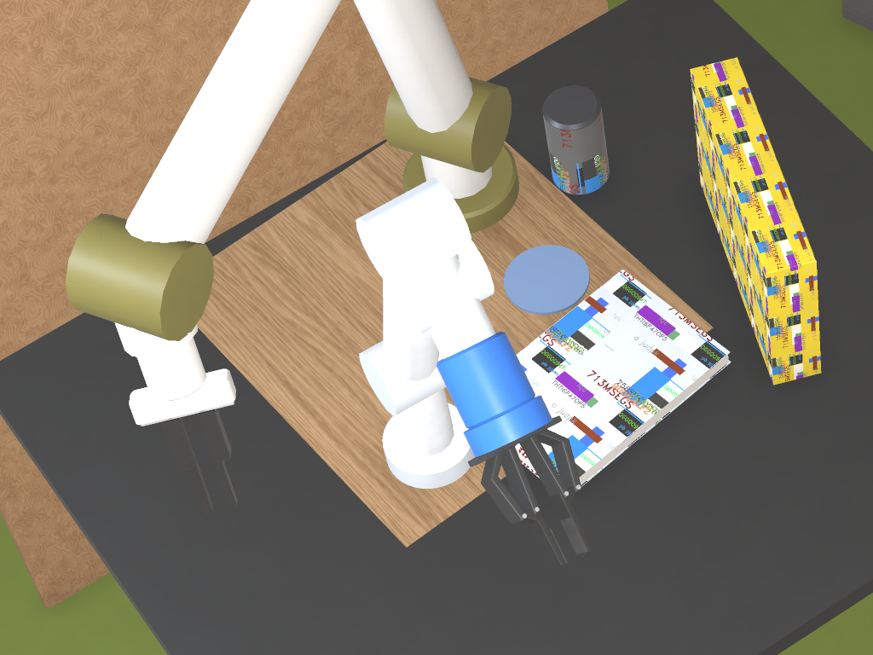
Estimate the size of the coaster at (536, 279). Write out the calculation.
Real size ≈ 9.6 cm
Edges: (504, 279), (589, 279)
Size in the image = 589 - 504 = 85 px
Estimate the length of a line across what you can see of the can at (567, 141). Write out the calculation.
Real size ≈ 6.5 cm
Edges: (547, 144), (604, 136)
Size in the image = √((604 - 547)² + (144 - 136)²) = 58 px
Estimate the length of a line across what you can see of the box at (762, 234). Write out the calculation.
Real size ≈ 35.7 cm
Edges: (701, 65), (813, 374)
Size in the image = √((813 - 701)² + (374 - 65)²) = 329 px
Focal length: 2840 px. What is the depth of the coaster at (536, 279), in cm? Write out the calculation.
Distance = focal length · real size / size in the image = 2840 · 9.6 / 85 = 320.8 cm
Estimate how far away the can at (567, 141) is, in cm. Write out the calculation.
Distance = focal length · real size / size in the image = 2840 · 6.5 / 58 = 318.3 cm
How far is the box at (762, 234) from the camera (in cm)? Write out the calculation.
Distance = focal length · real size / size in the image = 2840 · 35.7 / 329 = 308.2 cm
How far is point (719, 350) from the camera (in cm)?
308.0
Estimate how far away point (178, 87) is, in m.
3.41
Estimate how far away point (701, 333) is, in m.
3.10
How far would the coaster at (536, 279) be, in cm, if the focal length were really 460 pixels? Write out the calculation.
Distance = focal length · real size / size in the image = 460 · 9.6 / 85 = 52.0 cm
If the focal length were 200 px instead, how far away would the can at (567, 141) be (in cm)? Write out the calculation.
Distance = focal length · real size / size in the image = 200 · 6.5 / 58 = 22.4 cm
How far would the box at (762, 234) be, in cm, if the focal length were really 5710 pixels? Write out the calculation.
Distance = focal length · real size / size in the image = 5710 · 35.7 / 329 = 619.6 cm
